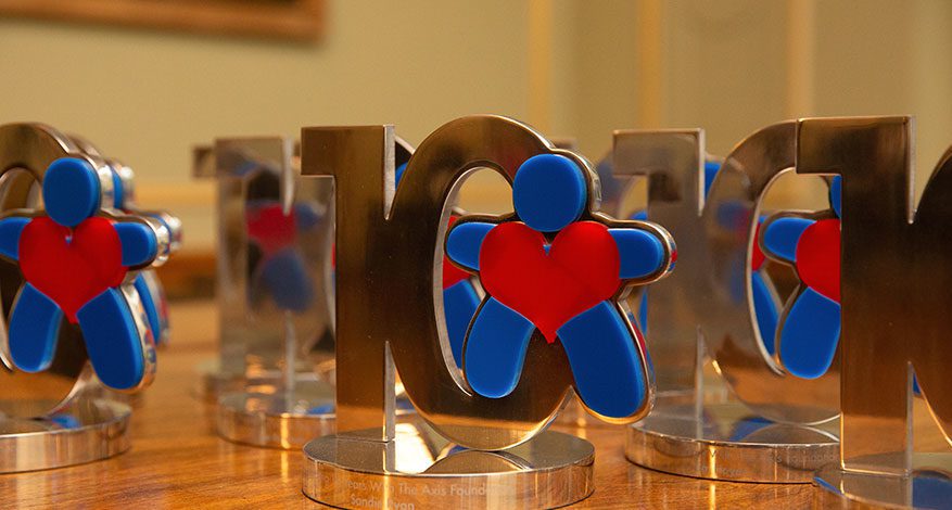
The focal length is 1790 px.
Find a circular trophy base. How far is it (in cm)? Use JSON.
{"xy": [730, 445], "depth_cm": 79.4}
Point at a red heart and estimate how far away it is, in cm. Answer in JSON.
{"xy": [550, 271], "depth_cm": 74.2}
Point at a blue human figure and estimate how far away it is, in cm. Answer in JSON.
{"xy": [583, 330], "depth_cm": 73.7}
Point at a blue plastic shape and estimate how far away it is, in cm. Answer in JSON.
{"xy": [605, 361], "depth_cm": 73.0}
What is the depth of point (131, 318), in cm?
82.5
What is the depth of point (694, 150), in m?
0.855
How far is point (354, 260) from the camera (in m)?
0.788
